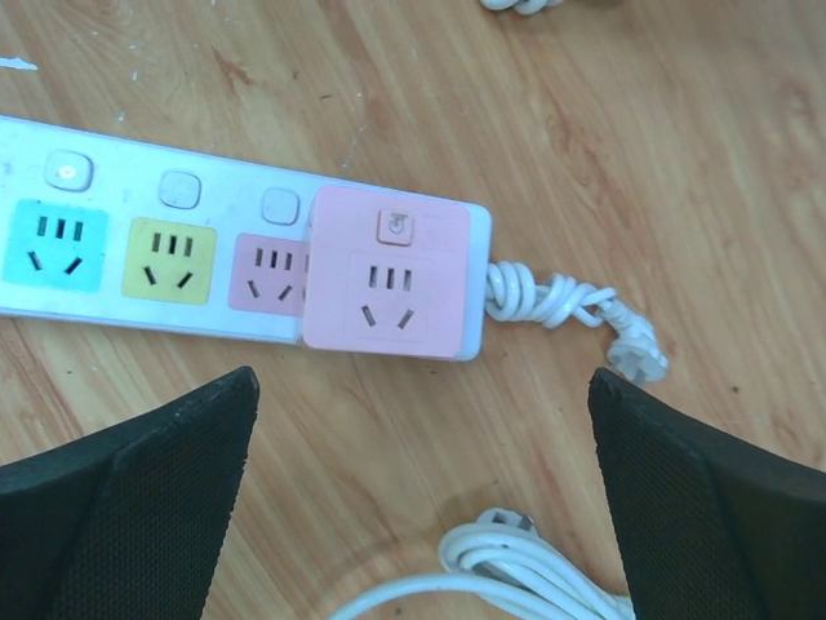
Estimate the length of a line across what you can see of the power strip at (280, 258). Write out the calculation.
True span ≈ 7.7 cm
Edges: (270, 341), (292, 171)
Span in the image = sqrt((292 - 270)^2 + (341 - 171)^2) = 171 px
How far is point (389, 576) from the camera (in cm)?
28.3
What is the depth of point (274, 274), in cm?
24.5
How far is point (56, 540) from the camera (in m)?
0.07
